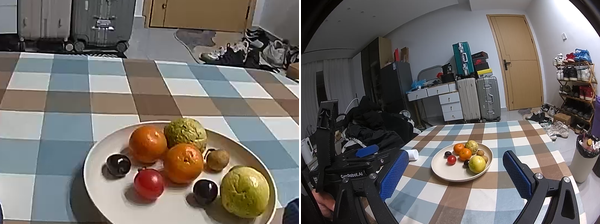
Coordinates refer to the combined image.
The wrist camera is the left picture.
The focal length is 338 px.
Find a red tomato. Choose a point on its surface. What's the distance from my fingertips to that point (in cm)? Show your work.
Where the fingertips would meet: pixel (141, 189), depth ≈ 13.1 cm
Red tomato: pixel (148, 184), depth ≈ 35.1 cm
Ahead = object depth − fingertip depth = 35.1 − 13.1 = 22.0 cm
Right of the fingertips ≈ 0.8 cm
Down from the fingertips ≈ 5.3 cm
Total distance = √(ahead² + right² + down²) = √(22.0² + 0.8² + 5.3²) = 22.6 cm
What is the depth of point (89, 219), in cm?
33.1
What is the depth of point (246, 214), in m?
0.327
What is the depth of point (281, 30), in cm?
264.3
